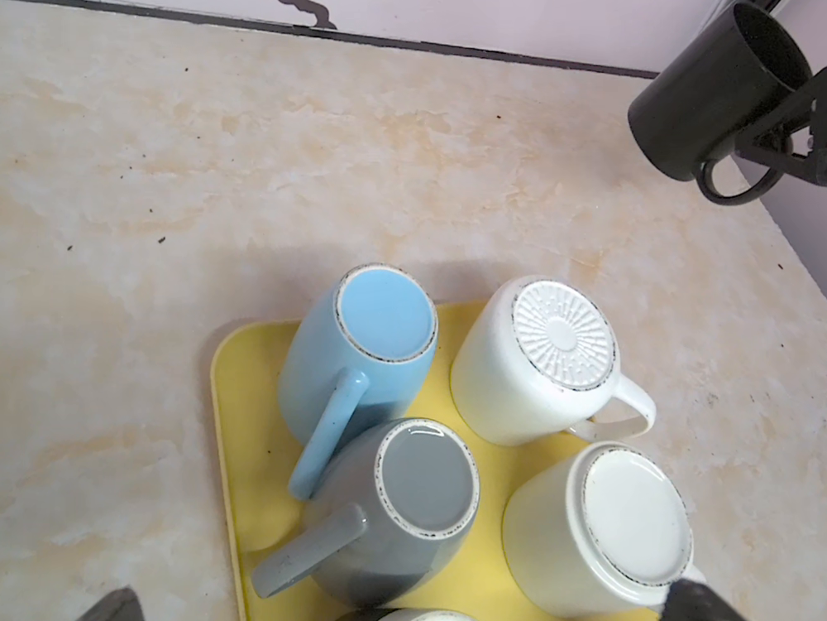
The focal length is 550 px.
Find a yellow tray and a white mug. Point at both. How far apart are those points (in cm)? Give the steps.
Yellow tray: pixel (258, 450), depth ~ 33.7 cm
White mug: pixel (534, 377), depth ~ 32.2 cm
Difference across the image ~ 17.0 cm
Depth difference = 33.7 - 32.2 = 1.5 cm
Straight-line distance = sqrt(difference across the image**2 + depth difference**2) = sqrt(17.0**2 + 1.5**2) = 17.1 cm
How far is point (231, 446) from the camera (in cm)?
33.2
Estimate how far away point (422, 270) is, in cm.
45.1
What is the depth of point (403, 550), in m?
0.246
